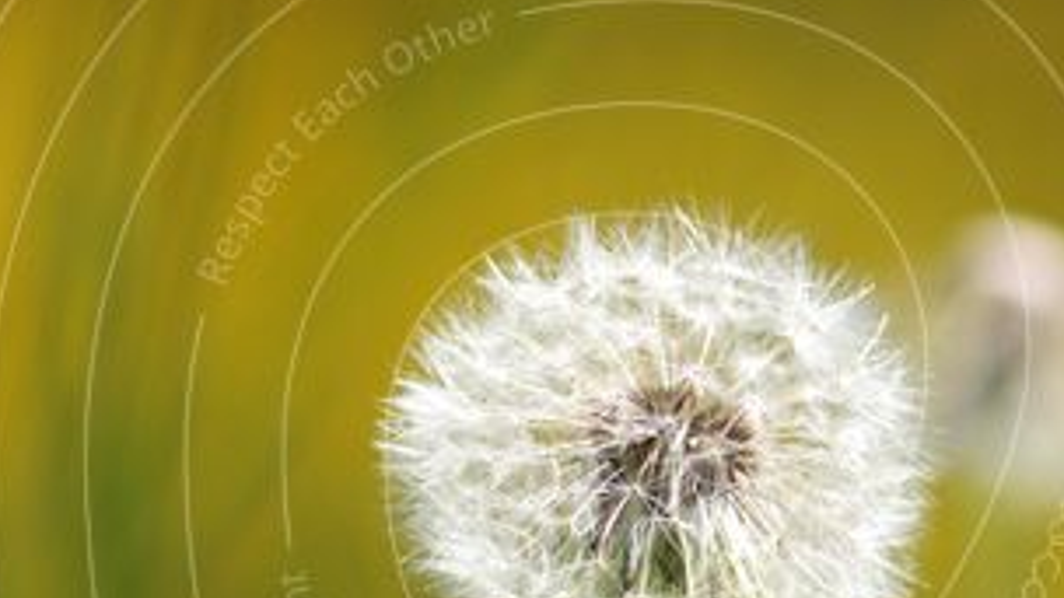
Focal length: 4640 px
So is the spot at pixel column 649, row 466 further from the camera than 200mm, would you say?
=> yes
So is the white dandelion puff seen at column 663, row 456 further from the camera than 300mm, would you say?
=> yes
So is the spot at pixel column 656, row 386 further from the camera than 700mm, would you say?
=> no
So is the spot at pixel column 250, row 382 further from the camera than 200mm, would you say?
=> yes
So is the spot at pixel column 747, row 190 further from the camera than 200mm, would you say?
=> yes
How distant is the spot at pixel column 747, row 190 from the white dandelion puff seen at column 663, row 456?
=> Estimated: 4.2cm.
